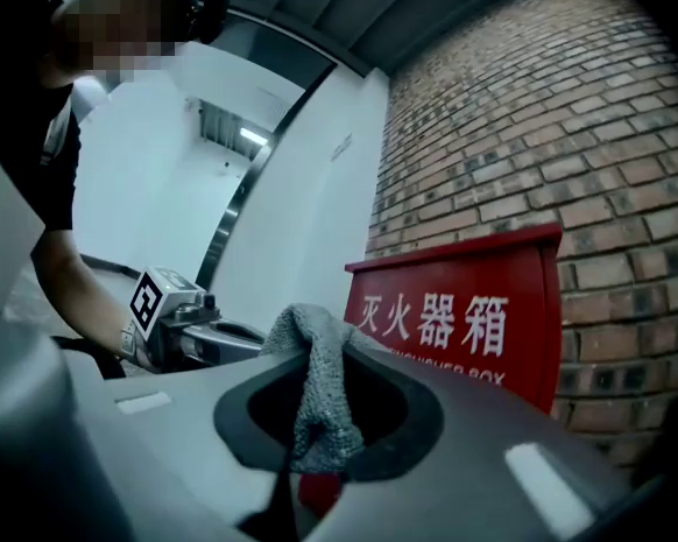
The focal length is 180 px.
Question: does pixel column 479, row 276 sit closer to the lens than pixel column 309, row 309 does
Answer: no

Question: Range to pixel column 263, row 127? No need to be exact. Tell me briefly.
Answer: Maybe 82 in.

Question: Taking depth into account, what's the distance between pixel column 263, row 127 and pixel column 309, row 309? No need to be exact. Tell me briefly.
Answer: ~124 in

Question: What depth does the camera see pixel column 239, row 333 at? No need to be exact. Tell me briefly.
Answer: 8 in.

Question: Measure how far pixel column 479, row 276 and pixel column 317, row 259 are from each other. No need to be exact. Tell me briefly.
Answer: 23 in

